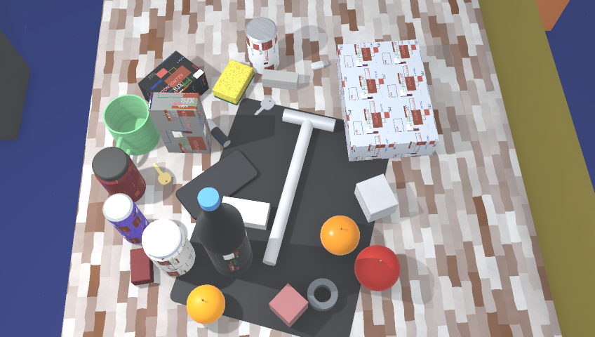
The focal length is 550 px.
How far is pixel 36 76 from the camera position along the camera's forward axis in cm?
234.7

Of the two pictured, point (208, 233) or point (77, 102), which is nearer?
point (208, 233)

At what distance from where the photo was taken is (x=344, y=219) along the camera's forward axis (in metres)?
1.02

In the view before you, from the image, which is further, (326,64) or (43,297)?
(43,297)

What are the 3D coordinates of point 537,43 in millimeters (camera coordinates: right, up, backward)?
(444, 231, -1020)

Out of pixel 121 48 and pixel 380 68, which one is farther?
pixel 121 48

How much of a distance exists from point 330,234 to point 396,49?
439 mm

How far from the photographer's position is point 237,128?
1.17 metres

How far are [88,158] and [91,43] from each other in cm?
145.5

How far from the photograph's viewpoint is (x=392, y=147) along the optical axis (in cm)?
109.3

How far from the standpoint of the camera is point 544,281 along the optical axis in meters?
1.03

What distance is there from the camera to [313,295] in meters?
1.00

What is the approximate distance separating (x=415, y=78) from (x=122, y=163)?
0.61 metres

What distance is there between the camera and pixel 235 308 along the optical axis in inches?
39.80

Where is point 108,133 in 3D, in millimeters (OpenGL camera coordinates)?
(-402, 75, -1172)

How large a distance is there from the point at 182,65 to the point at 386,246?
0.56 meters

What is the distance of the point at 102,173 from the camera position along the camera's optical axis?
3.257 ft

